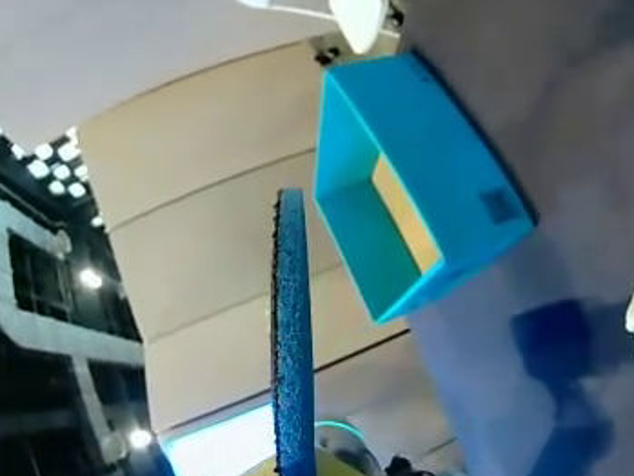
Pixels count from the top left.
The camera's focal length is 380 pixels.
estimated depth of the table located at 565,117 ... 31 cm.
the surface at 15,362 distance from viewpoint ... 359 cm.
depth reading for the surface at 28,99 ... 124 cm.
nearer of the surface at 278,104 and the surface at 53,242 ... The surface at 278,104.
the surface at 53,35 z distance from camera ... 106 cm.
the table located at 565,117–the surface at 15,362 distance ... 548 cm.
d(the surface at 278,104, the surface at 53,242) ... 463 cm.
